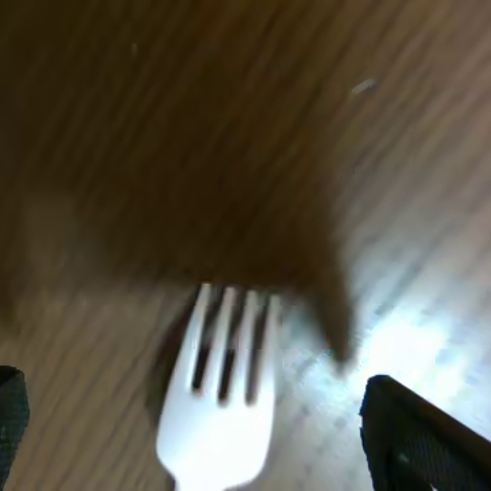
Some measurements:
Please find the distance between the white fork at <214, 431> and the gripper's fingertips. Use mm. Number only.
16
